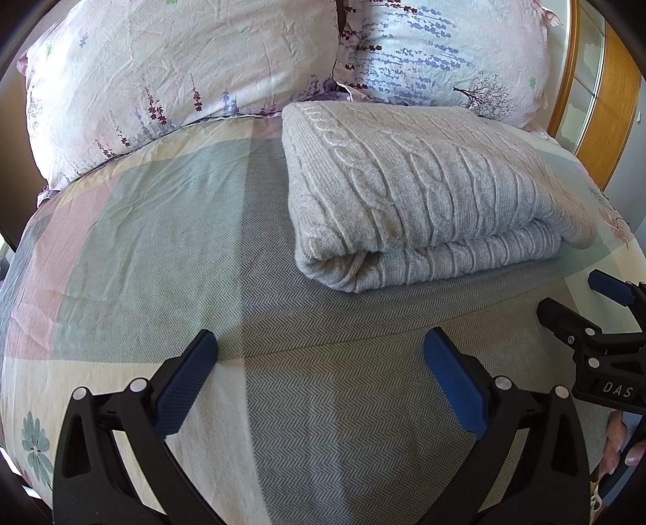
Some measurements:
Operator: Relative to the camera, is point (386, 469) farther off than point (137, 118)? True or false?
Robot: False.
Operator: Relative to the camera, is point (483, 302) farther off than point (263, 66)? True or false?
Robot: False.
Operator: how far between point (483, 302) and point (333, 290)
Robot: About 3.5 in.
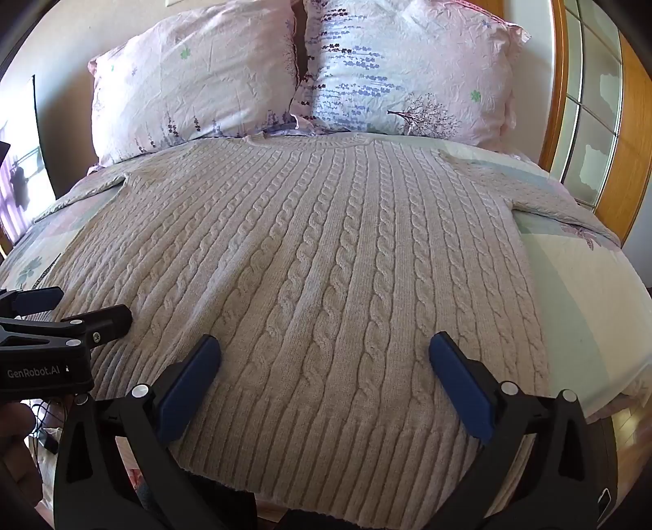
Operator: Relative to the camera, is point (406, 56) farther off than point (387, 204)? True or false?
Robot: True.
Operator: Relative to the camera, is point (419, 326) farther off than point (381, 381)? True or false?
Robot: True.
Operator: how far between point (406, 56) and point (144, 281)
Robot: About 19.3 in.
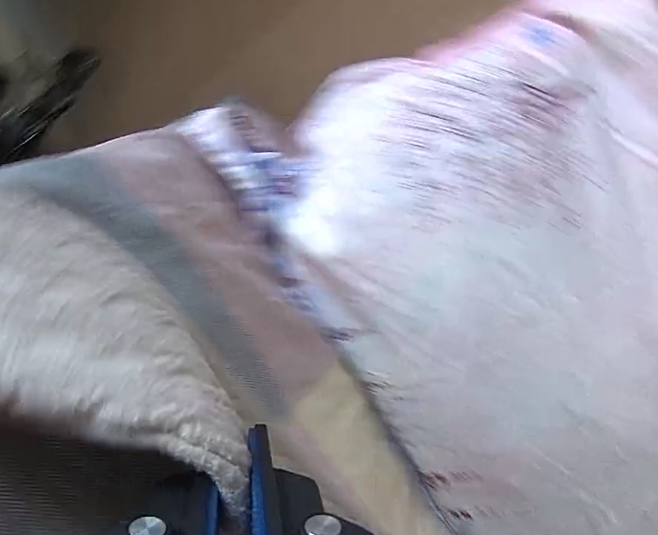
Operator: how far between point (376, 402) and point (533, 485)
Robot: About 5.0 in.
